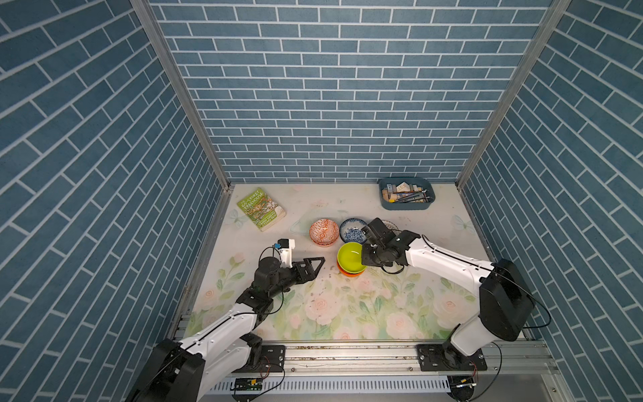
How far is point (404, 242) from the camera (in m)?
0.619
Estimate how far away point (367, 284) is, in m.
0.908
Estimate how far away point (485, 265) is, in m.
0.488
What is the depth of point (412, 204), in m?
1.134
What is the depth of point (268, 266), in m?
0.653
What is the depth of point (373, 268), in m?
0.946
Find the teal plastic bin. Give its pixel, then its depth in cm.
(395, 193), 114.8 cm
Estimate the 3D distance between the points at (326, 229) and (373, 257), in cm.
30.0
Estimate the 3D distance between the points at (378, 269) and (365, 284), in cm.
7.9
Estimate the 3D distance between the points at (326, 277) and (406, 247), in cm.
41.6
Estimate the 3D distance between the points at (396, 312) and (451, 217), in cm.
51.6
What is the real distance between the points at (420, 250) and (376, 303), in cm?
38.1
